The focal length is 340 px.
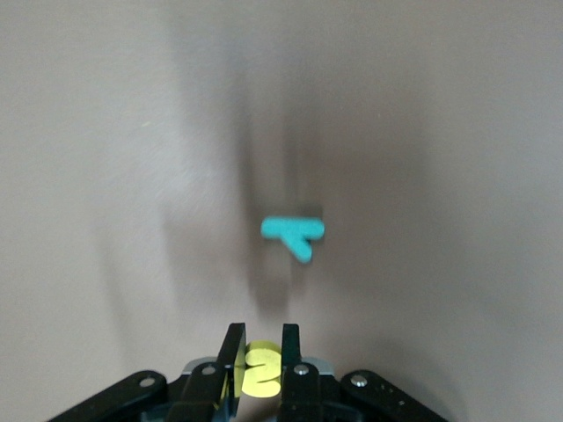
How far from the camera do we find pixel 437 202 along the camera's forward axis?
200mm

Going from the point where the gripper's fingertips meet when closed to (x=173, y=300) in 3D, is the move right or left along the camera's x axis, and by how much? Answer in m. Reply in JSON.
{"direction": "left", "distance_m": 0.054}

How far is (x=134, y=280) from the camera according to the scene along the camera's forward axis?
19.5cm

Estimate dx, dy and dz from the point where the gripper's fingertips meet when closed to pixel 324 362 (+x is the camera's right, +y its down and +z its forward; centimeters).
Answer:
(3.2, 1.8, 2.0)

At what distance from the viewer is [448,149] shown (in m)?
0.194

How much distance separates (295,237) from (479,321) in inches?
5.29

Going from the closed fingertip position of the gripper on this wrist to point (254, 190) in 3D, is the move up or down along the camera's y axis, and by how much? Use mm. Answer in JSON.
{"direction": "up", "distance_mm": 76}

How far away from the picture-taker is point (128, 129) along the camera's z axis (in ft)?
0.589

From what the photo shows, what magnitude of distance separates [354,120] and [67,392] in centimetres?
23.3

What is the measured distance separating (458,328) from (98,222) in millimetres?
227

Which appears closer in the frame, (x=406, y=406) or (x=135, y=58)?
(x=406, y=406)

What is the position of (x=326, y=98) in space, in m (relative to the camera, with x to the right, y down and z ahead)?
(0.023, -0.063, 0.184)

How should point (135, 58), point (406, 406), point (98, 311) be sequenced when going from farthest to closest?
point (98, 311), point (135, 58), point (406, 406)

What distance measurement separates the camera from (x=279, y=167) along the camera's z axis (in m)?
0.189

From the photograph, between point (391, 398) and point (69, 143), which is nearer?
point (391, 398)

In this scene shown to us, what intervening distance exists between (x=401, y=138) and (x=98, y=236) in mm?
178

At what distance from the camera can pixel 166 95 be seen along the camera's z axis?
7.00 inches

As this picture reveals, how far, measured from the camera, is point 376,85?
0.607 ft

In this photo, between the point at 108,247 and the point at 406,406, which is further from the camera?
the point at 108,247

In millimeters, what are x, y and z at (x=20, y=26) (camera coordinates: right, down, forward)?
(-130, -93, 167)

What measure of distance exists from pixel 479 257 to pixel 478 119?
8.3cm

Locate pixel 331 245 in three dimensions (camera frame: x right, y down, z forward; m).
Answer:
(0.027, 0.018, 0.200)

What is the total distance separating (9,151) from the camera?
17.7 cm

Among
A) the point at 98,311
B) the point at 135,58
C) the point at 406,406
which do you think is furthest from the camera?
the point at 98,311

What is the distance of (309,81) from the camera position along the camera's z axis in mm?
182

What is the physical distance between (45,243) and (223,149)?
112 mm

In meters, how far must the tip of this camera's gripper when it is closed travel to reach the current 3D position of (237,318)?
0.043
